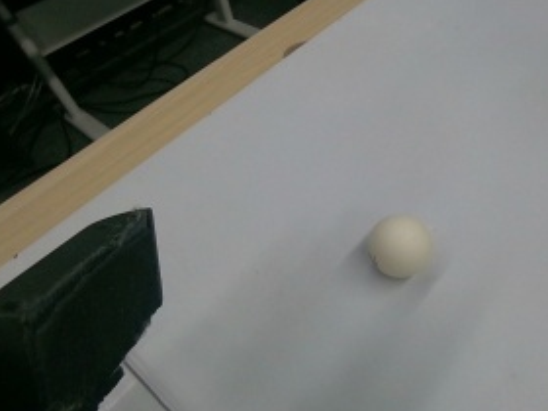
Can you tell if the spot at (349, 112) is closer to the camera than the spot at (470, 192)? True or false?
False.
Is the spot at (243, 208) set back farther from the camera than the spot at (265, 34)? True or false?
False.
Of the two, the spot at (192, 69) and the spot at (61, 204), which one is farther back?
The spot at (192, 69).
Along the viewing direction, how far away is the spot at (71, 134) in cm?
160.8 centimetres.
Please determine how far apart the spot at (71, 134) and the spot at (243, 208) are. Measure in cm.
146.5 centimetres.
